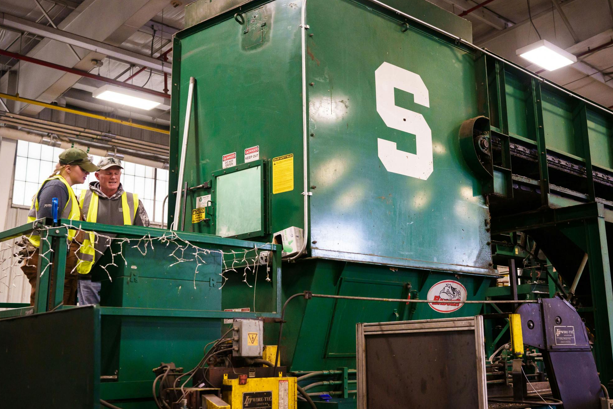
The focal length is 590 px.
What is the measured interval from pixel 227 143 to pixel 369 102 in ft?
4.07

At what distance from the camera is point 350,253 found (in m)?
4.47

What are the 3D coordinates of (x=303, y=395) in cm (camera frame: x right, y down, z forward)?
(-2, 123, 379)

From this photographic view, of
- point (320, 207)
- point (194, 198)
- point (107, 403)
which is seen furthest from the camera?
point (194, 198)

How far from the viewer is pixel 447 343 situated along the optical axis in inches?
134

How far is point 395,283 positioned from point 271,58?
2085mm

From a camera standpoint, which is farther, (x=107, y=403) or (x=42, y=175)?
(x=42, y=175)

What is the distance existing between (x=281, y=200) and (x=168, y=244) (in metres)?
1.11

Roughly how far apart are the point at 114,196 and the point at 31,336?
1747 millimetres

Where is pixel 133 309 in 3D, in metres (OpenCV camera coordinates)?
(-0.93, 0.57, 3.18)

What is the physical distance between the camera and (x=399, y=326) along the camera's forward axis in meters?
3.69

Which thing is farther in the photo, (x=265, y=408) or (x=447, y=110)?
(x=447, y=110)

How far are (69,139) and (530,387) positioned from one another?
1104 centimetres

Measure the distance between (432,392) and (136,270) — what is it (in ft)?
6.18

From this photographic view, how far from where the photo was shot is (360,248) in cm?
456

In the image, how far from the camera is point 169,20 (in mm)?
11282

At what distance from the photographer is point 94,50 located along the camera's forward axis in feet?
31.0

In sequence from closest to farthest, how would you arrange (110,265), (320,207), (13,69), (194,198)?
1. (110,265)
2. (320,207)
3. (194,198)
4. (13,69)

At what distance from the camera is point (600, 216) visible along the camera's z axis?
18.6 ft

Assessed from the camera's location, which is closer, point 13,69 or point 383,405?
point 383,405

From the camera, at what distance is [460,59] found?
591 centimetres

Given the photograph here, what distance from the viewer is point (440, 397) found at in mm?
3405

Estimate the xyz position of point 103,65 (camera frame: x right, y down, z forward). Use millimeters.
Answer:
(-4361, -2988, 12671)
